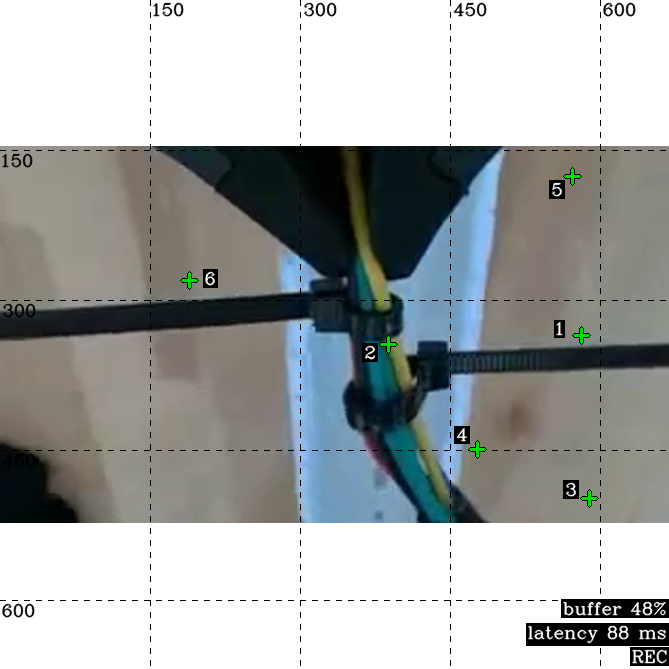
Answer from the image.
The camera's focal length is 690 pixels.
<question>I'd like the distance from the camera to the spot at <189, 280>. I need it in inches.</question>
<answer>9.1 in</answer>
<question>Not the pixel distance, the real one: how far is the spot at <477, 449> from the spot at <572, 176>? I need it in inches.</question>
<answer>4.6 in</answer>
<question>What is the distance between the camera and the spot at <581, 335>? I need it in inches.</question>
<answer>9.1 in</answer>
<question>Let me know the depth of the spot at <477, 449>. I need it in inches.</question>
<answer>10.5 in</answer>
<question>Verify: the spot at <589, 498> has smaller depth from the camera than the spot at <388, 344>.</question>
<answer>No</answer>
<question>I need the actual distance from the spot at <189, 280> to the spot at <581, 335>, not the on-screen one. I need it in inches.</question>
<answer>5.3 in</answer>
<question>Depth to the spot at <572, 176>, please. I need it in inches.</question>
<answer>7.8 in</answer>
